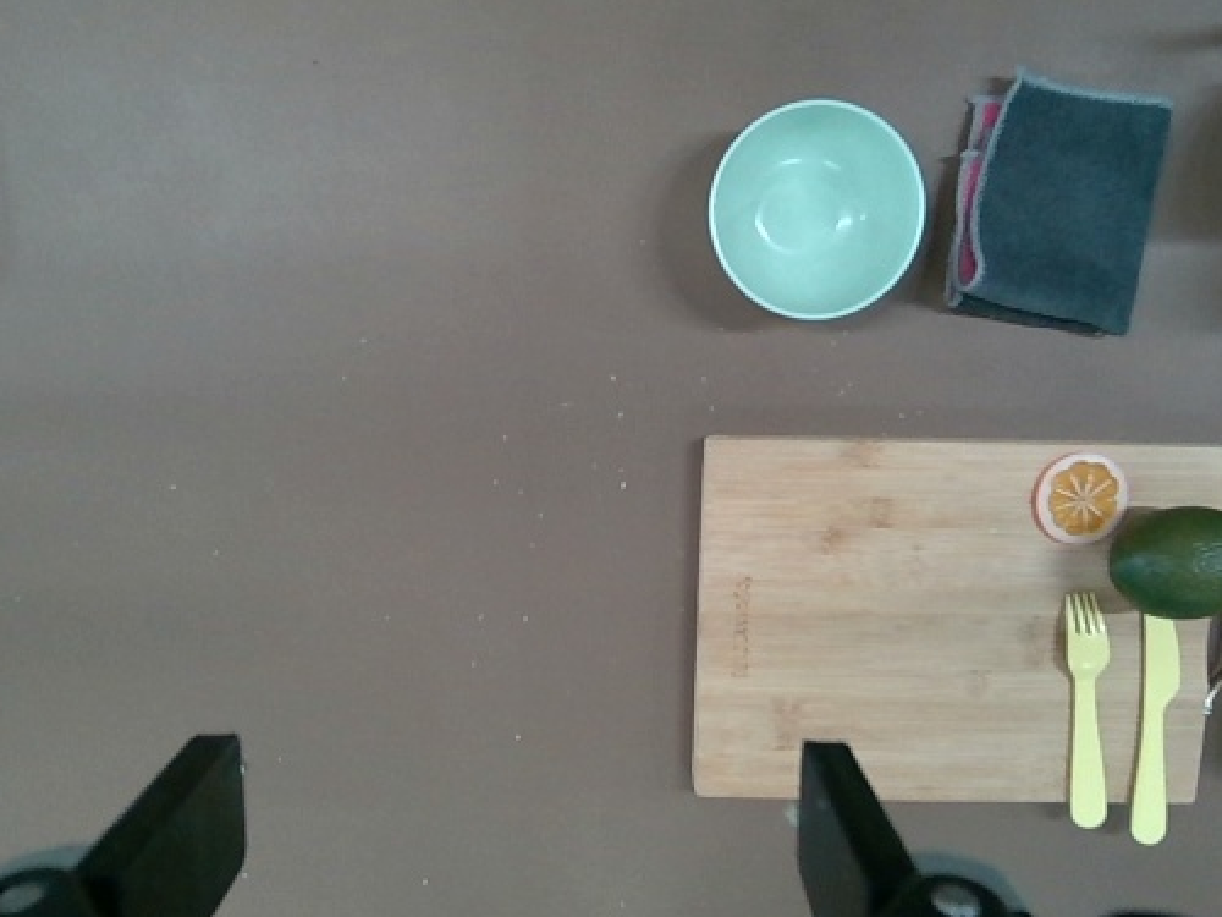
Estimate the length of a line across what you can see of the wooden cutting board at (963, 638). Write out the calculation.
True size ≈ 23.5 cm
Edge pixels: (961, 799), (966, 444)
Apparent size = √((966 − 961)² + (799 − 444)²) = 355 px
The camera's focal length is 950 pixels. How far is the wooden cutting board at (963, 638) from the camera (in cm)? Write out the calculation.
Depth = focal length × true size / apparent size = 950 × 23.5 / 355 = 62.9 cm
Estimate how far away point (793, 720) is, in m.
0.608
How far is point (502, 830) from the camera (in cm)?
63.9
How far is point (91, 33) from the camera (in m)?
0.570
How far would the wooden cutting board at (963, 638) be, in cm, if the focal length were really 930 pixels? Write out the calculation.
Depth = focal length × true size / apparent size = 930 × 23.5 / 355 = 61.6 cm
